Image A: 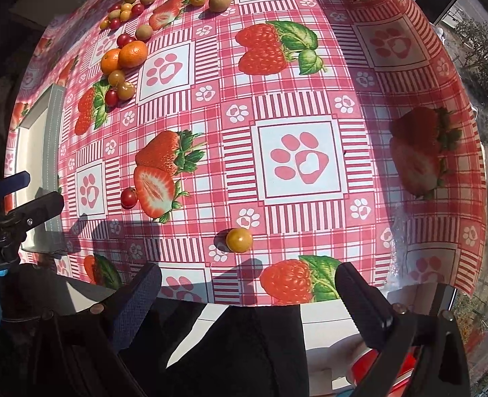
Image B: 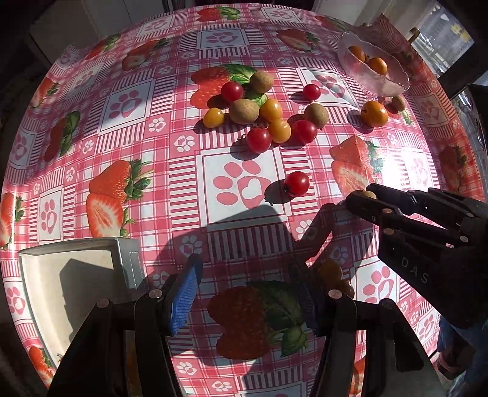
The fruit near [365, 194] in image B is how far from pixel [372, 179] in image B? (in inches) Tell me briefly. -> Approximately 2.2 inches.
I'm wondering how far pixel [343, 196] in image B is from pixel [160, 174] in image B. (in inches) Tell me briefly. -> Around 7.0 inches.
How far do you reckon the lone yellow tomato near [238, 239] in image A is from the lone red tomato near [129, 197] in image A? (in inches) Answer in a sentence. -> The distance is about 4.7 inches.
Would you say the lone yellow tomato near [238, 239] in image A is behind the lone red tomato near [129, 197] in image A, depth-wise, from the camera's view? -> nope
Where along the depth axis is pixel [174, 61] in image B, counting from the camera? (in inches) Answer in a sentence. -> It's 7.4 inches away.
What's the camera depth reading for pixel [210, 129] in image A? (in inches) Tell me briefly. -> Depth: 7.2 inches.
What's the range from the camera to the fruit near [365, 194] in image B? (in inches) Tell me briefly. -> Roughly 5.4 inches from the viewpoint.
